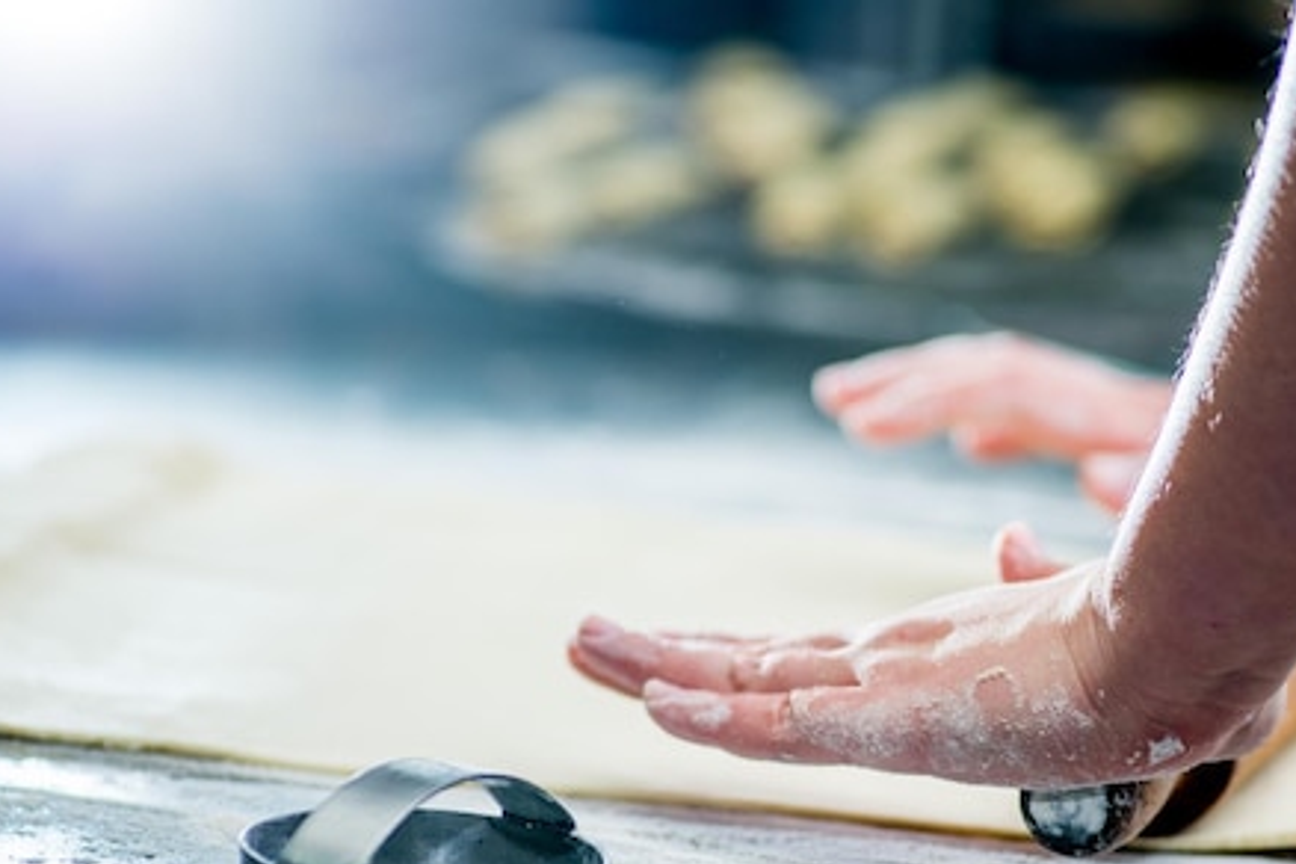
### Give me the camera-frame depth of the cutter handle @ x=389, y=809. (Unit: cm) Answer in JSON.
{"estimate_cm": 85.4}

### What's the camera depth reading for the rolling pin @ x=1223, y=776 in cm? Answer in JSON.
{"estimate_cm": 100.9}

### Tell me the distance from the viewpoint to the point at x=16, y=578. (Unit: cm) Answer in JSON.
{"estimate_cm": 120.0}

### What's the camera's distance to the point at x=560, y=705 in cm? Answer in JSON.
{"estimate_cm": 111.8}

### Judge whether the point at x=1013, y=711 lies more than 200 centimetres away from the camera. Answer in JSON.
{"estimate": false}

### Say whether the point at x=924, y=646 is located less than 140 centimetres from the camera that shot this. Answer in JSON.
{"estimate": true}

